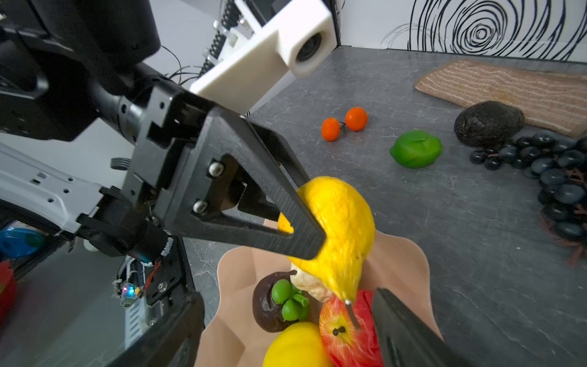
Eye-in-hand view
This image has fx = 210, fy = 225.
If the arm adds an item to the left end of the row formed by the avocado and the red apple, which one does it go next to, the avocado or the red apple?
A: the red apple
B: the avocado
A

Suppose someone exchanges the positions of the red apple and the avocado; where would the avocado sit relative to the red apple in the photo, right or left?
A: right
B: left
B

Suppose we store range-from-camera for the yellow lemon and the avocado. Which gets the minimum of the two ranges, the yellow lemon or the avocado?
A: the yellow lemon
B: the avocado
A

